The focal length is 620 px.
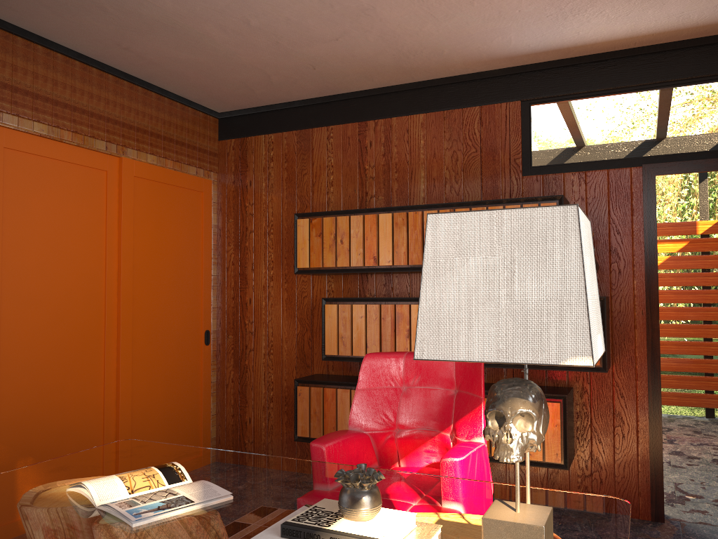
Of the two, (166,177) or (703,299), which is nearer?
(166,177)

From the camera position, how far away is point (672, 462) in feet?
14.8

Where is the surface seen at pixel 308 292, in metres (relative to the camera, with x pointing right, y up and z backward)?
(-0.34, -0.16, -4.26)

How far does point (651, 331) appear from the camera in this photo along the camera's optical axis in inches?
132

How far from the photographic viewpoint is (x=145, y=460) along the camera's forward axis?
220 centimetres

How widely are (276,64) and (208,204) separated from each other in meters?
1.29

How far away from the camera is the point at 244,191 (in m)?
4.52

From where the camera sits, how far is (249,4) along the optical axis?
291 centimetres

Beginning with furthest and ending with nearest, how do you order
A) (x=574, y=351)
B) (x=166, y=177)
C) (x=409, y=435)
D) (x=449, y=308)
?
1. (x=166, y=177)
2. (x=409, y=435)
3. (x=449, y=308)
4. (x=574, y=351)

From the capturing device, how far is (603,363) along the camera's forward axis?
10.5 ft

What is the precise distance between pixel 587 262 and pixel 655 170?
262 cm

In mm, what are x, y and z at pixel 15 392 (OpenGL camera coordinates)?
(-1744, -624, -3152)

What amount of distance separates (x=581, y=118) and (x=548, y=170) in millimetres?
343

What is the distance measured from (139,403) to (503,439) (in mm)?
3211

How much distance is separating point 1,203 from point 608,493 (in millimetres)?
3541

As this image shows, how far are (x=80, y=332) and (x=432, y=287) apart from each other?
2.95 meters

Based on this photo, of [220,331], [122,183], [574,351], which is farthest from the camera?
[220,331]

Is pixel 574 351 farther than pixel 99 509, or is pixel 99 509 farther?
pixel 99 509

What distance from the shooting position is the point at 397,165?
403cm

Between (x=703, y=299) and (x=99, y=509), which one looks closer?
(x=99, y=509)

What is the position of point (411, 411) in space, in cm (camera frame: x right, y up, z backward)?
(23, -63, -277)

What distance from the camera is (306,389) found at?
3886mm

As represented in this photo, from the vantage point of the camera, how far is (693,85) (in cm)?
336
